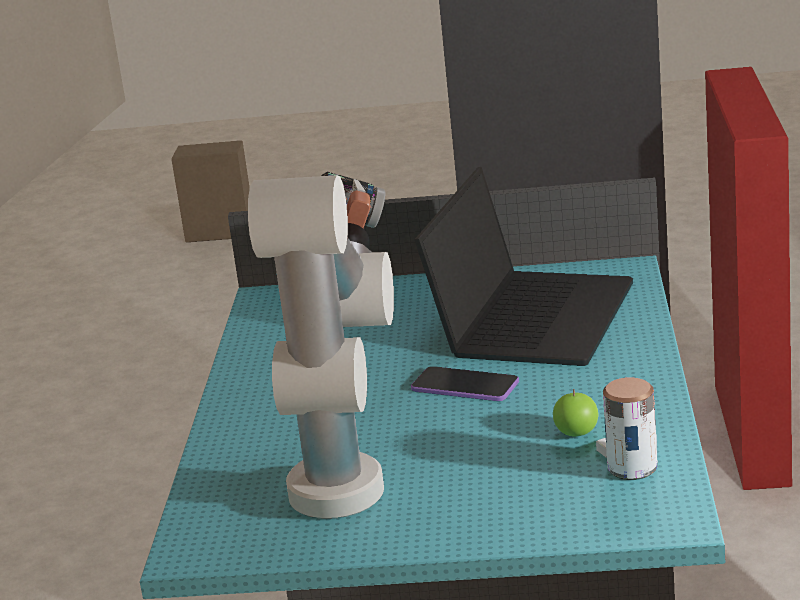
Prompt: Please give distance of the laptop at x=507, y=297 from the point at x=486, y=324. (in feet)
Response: 0.3

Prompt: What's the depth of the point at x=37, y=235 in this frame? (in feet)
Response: 19.8

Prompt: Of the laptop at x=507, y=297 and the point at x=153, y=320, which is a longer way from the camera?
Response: point at x=153, y=320

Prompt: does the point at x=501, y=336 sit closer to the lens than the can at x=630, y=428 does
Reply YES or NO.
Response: NO

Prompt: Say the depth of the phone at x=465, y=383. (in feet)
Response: 8.2

